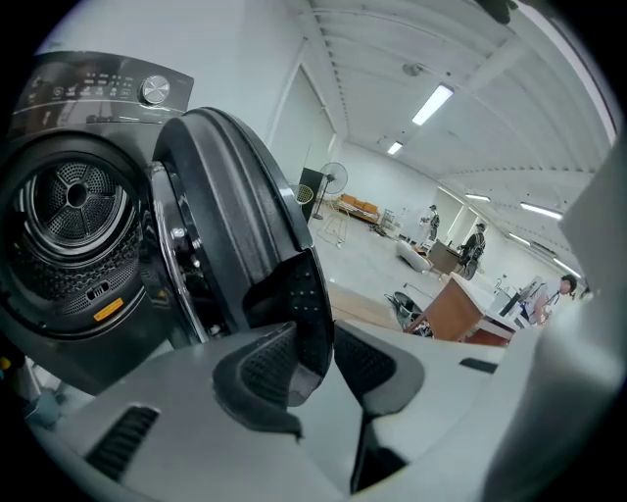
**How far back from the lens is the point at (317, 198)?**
The point at (317, 198) is at a depth of 2.95 metres.

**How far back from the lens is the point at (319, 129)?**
The point at (319, 129) is at a depth of 2.92 metres.

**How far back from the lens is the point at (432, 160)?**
The point at (432, 160) is at a depth of 3.15 metres.

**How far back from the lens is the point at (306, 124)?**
The point at (306, 124) is at a depth of 2.26 metres.

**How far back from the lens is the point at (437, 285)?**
The point at (437, 285) is at a depth of 2.61 metres.

